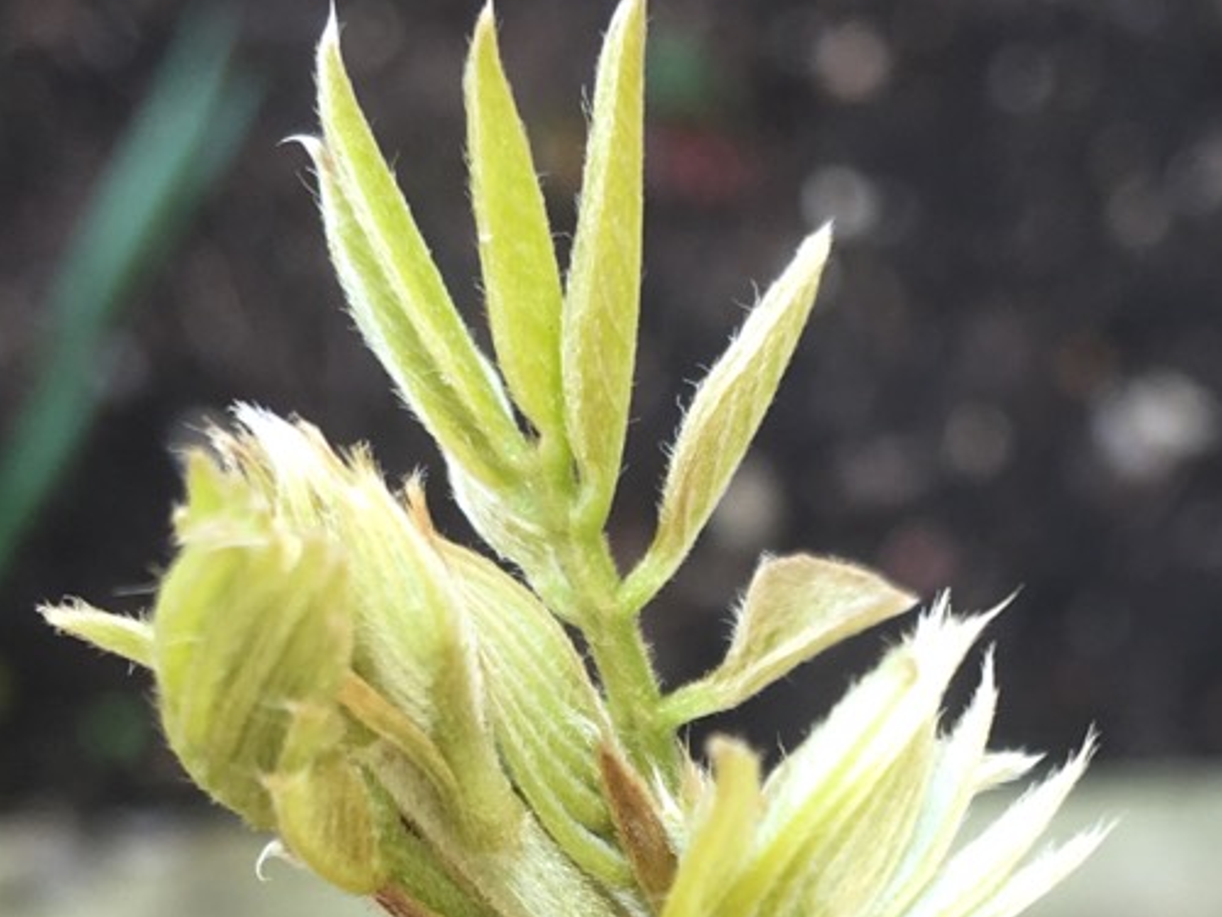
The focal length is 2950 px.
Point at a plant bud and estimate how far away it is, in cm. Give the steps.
Location: (243, 634)
Endpoints: (233, 448), (243, 815)
Size in the image = sqrt((243 - 233)^2 + (815 - 448)^2) = 367 px
Real size: about 2.1 cm
Depth = focal length * real size / size in the image = 2950 * 2.1 / 367 = 16.9 cm
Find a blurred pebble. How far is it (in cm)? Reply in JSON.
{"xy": [1154, 424], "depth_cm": 48.6}
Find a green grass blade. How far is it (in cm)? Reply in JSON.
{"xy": [98, 297], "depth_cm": 45.1}
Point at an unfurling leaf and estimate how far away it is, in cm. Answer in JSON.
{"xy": [607, 260], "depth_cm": 17.9}
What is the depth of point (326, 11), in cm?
48.5
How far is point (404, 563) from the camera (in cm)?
17.5
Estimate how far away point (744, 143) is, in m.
0.482
